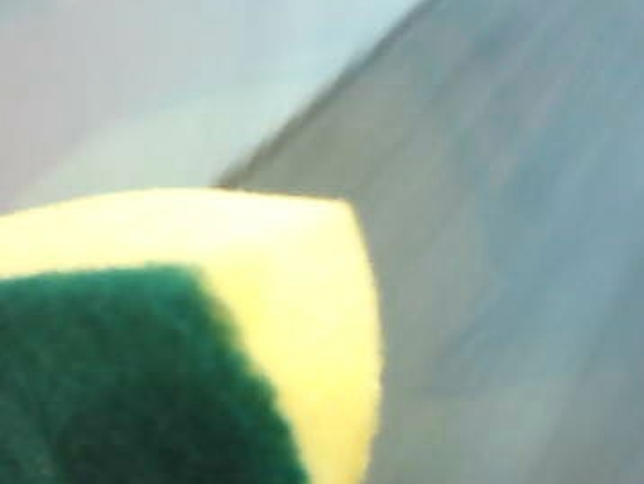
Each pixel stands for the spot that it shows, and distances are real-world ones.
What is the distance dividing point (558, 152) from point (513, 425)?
27.62 inches

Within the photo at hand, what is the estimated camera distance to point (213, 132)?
119.5 centimetres

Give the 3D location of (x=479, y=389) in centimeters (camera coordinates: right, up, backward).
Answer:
(24.8, -23.3, -128.1)

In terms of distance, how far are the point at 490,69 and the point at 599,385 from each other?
0.845 meters

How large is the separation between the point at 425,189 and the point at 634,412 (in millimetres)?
551

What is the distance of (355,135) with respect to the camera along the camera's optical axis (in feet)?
5.370

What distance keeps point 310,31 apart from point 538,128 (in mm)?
653

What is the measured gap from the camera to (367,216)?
1493 mm

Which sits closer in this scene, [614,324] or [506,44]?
[614,324]

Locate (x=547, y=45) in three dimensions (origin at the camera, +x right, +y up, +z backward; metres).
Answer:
(0.553, 0.481, -1.986)

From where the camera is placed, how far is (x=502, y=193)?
5.252ft

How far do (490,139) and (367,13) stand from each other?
38.2cm

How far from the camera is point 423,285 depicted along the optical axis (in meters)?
1.405

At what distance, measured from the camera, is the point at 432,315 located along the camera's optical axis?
136.3cm

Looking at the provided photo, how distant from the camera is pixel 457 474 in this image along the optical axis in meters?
1.174

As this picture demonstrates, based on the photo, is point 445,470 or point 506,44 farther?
point 506,44

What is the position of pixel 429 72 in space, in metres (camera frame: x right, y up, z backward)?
(0.240, 0.380, -1.826)

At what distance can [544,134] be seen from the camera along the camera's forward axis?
5.760 feet

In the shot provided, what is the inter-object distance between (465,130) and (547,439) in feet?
2.350

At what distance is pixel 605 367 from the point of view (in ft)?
4.438
